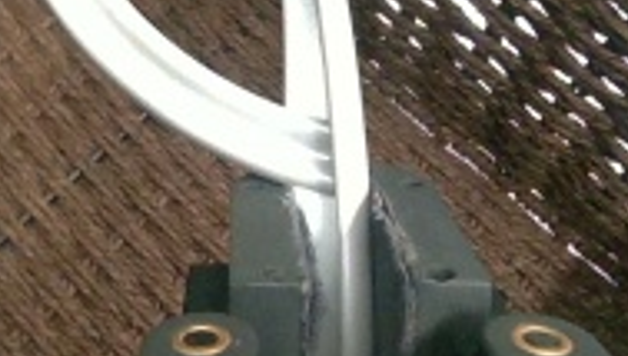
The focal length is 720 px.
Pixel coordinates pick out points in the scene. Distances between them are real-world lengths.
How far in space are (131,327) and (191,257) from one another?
29 mm

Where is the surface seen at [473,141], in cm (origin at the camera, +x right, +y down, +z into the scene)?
(5.4, -1.2, 25.0)

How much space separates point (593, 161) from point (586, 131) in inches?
0.45

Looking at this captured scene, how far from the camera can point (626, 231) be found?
0.23m

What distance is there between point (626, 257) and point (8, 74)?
21.8 cm

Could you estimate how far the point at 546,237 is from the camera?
250mm

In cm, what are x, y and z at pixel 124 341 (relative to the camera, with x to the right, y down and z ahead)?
(-6.0, 5.2, 22.5)

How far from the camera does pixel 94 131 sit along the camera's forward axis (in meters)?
0.25

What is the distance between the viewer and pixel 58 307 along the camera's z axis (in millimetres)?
225

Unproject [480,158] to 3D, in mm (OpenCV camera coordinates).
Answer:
(56, -7, 253)

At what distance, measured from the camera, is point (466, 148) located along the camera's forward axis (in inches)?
9.98

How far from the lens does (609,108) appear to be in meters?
0.20

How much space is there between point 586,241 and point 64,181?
0.576 ft

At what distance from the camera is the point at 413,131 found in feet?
0.84

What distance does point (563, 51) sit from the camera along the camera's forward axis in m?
0.19

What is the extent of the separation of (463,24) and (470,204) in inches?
2.61

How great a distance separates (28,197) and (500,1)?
161 mm

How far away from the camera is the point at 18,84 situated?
251 millimetres
